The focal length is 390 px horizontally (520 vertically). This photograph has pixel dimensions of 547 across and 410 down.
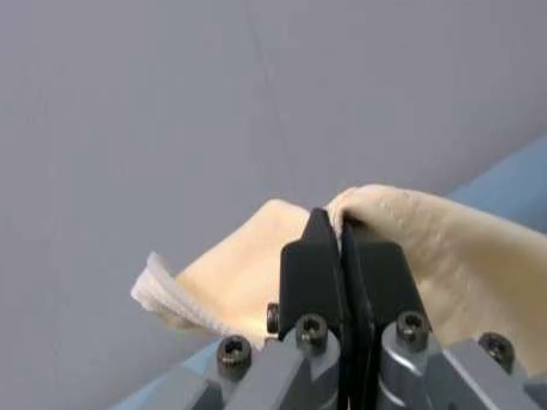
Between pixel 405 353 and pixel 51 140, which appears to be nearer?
pixel 405 353

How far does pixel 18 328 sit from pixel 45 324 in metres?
0.034

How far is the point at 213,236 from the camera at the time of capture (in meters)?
0.603

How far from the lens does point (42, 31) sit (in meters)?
0.495

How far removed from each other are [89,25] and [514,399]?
0.552 metres

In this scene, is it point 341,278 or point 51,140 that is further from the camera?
point 51,140

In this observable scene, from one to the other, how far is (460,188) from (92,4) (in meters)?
0.566

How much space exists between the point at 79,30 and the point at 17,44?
0.071m

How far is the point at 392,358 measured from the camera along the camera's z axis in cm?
8.6

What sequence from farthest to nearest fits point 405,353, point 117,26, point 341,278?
1. point 117,26
2. point 341,278
3. point 405,353

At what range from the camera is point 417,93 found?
2.064ft

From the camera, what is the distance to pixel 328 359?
88 millimetres

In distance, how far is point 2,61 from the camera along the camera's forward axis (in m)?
0.492

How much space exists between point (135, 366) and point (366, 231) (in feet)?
1.869

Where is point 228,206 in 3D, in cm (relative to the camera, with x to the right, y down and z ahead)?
(-6.8, 0.3, 59.5)

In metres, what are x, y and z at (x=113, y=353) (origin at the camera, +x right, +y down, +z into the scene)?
(-0.245, 0.171, 0.598)

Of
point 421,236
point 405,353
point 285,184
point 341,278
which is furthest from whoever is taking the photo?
point 285,184

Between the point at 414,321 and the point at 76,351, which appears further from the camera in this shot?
the point at 76,351

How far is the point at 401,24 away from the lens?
0.599 meters

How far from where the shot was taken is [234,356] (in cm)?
8.8

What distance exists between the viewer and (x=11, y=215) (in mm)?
527

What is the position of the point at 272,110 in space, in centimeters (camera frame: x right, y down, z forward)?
(-0.1, -10.4, 58.0)

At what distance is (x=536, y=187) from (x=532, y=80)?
0.612 feet
